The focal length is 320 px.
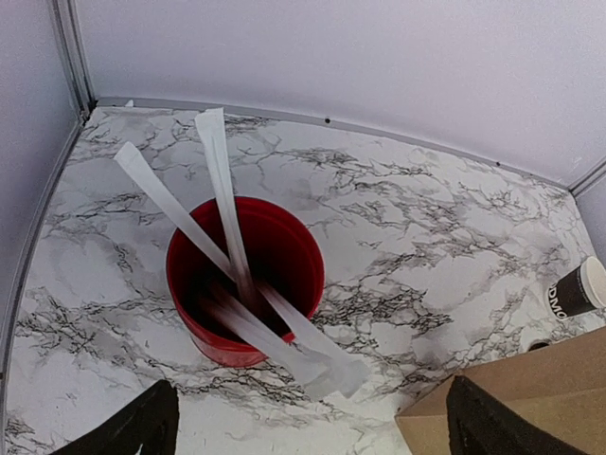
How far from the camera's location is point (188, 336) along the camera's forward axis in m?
0.308

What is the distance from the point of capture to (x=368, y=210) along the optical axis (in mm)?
445

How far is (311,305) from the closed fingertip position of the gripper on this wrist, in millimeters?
110

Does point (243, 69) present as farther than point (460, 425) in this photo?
Yes

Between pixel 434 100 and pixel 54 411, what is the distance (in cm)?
70.0

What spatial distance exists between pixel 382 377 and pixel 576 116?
2.184ft

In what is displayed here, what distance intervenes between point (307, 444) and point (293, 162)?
14.29 inches

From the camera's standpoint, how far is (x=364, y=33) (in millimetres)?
398

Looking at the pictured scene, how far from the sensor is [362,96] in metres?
0.500

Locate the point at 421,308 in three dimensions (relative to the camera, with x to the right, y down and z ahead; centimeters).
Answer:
(14.7, 9.7, 39.2)

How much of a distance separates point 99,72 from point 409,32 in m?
0.495

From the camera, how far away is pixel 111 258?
0.323 meters

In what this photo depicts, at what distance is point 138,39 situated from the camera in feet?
1.219

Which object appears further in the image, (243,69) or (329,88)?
(329,88)

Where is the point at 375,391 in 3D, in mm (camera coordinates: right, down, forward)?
(75, 178, 326)

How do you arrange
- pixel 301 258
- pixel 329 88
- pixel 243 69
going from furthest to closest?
1. pixel 329 88
2. pixel 243 69
3. pixel 301 258

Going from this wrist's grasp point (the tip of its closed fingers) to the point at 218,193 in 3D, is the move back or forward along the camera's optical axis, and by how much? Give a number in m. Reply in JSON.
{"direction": "forward", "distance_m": 0.111}

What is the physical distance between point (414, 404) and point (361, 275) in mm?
173

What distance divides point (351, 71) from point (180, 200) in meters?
0.322

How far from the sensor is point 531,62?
405 mm

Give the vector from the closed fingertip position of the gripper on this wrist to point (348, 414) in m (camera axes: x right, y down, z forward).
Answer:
(0.043, 0.142, 0.214)

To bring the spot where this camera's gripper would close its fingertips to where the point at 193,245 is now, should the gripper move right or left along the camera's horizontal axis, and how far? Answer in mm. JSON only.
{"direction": "left", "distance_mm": 82}

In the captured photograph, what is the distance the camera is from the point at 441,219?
0.477m

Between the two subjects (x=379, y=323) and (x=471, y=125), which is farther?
(x=471, y=125)

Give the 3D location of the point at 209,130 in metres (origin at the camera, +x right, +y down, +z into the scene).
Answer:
(-0.060, -0.063, 0.181)

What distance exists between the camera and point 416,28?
38.5 centimetres

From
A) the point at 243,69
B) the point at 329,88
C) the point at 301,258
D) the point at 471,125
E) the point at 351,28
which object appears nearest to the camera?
the point at 301,258
